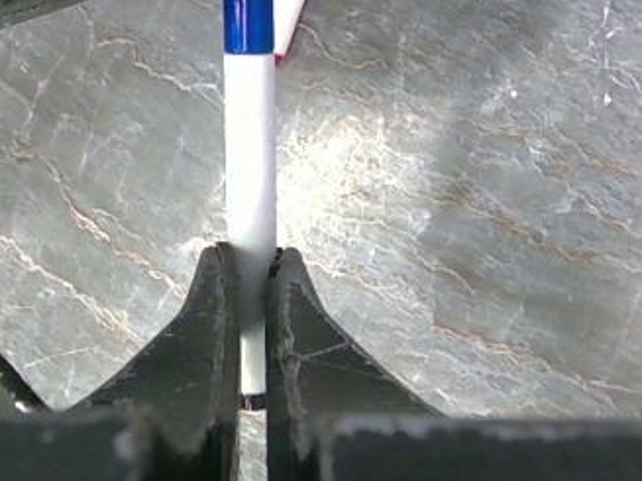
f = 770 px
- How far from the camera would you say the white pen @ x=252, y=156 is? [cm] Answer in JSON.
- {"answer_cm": 13.5}
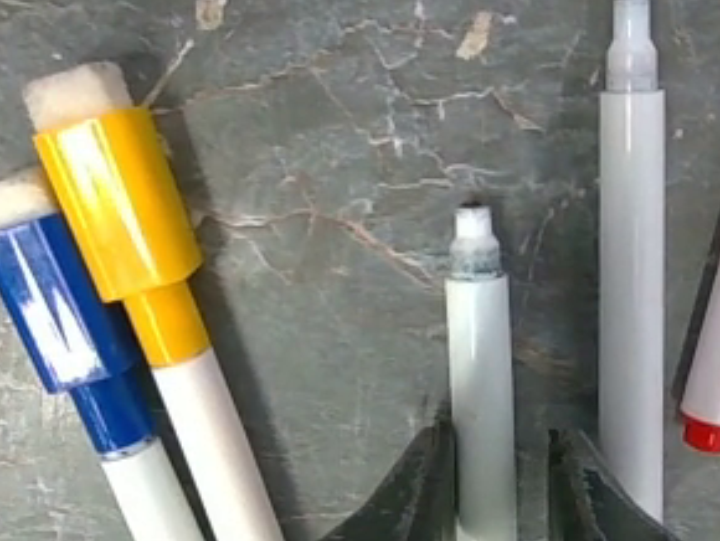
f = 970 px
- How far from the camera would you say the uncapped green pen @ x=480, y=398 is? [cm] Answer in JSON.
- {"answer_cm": 13.9}
